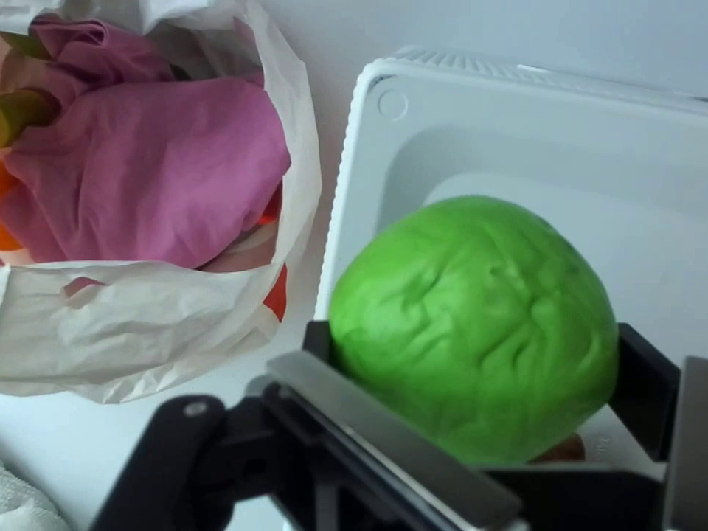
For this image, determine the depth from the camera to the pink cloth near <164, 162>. roughly 0.409 m
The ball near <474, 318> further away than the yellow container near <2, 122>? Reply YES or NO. NO
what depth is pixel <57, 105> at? roughly 0.456 m
